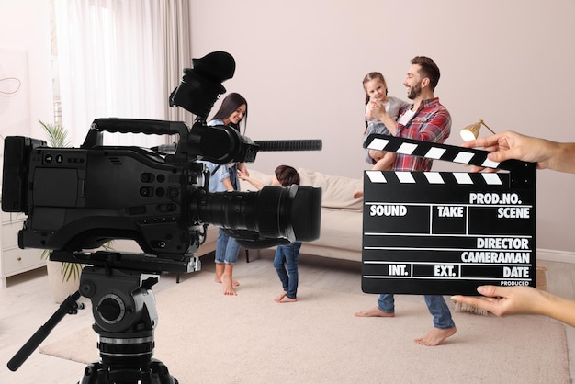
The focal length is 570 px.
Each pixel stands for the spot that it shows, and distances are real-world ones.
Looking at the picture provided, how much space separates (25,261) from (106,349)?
3.04 m

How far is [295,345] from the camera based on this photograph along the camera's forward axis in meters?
2.91

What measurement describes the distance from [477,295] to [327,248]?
2919mm

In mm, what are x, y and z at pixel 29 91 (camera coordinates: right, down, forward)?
(-2012, -785, 4480)

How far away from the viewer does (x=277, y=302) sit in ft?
11.9

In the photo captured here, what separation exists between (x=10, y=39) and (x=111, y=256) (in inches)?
147

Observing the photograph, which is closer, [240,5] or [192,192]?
[192,192]

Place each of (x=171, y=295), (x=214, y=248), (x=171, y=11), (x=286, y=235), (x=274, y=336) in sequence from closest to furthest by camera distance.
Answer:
(x=286, y=235), (x=274, y=336), (x=171, y=295), (x=214, y=248), (x=171, y=11)

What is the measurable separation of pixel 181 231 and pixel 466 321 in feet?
8.42

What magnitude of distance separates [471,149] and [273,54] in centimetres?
456

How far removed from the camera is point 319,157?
5.63 m

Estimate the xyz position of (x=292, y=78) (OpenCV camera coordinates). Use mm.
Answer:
(50, -1124, 5688)

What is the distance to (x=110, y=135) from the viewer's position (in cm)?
514

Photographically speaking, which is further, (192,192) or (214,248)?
(214,248)

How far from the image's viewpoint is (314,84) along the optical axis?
5605 millimetres

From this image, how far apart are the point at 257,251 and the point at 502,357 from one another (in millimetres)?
2572

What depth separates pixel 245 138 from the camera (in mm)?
1277

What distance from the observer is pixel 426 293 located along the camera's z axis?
4.64 feet

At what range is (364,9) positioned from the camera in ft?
17.5

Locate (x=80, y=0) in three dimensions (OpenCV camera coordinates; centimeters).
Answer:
(-170, -157, 472)

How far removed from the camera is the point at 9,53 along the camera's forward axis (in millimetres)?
4273

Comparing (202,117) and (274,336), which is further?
(274,336)

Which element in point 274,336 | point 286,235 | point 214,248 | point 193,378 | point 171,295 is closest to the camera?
point 286,235
